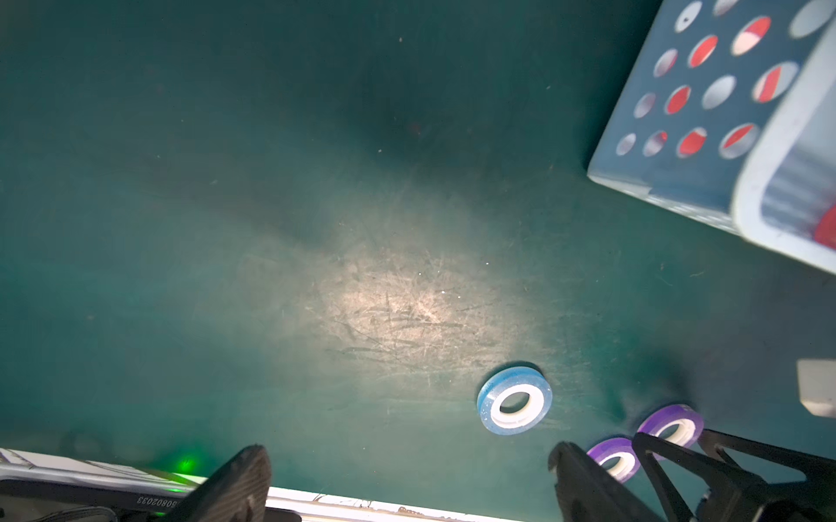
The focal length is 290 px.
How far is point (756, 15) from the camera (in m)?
0.090
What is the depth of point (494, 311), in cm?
18.7
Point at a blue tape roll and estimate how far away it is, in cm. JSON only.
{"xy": [515, 379], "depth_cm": 20.6}
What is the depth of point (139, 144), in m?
0.129
